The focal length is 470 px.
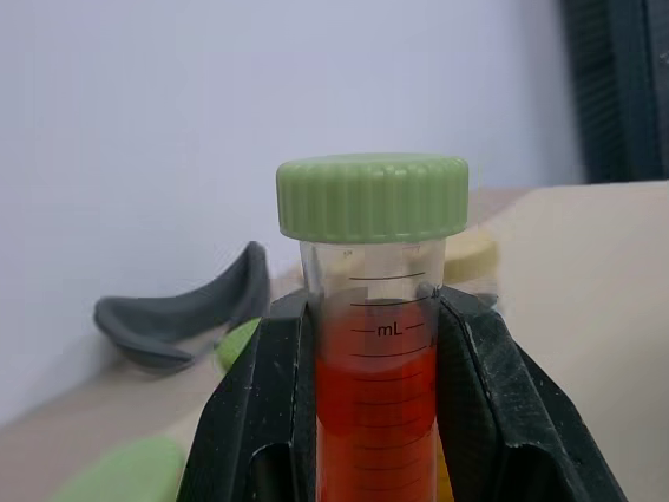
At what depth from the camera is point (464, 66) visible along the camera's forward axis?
2.734 feet

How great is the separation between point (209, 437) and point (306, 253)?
0.035 m

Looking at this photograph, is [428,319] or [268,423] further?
[428,319]

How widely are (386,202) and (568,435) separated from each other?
0.129ft

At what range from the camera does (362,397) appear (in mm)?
83

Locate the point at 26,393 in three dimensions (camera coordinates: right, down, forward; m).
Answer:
(-0.312, 0.145, 0.458)

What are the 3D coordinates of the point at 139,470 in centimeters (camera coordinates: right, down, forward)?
(-5.3, 6.0, 12.3)

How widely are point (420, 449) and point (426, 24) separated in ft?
2.692

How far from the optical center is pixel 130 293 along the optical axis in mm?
512

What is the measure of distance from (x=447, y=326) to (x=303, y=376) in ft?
0.087

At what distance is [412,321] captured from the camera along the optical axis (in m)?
0.080

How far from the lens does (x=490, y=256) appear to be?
19.3 centimetres

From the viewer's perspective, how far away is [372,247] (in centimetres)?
7.4

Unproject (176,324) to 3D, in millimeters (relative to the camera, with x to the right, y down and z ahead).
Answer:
(-172, 79, 500)

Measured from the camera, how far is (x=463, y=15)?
2.696 ft

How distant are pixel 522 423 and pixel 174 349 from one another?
438 mm

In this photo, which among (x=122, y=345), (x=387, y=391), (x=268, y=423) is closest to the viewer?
(x=268, y=423)

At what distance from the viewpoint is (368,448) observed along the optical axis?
0.086m

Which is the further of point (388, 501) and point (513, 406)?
point (388, 501)

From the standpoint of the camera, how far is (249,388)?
0.066m

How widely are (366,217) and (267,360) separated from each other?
0.026m

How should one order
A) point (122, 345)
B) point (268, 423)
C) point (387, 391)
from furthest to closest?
point (122, 345) → point (387, 391) → point (268, 423)

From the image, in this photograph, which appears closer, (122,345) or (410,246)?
(410,246)
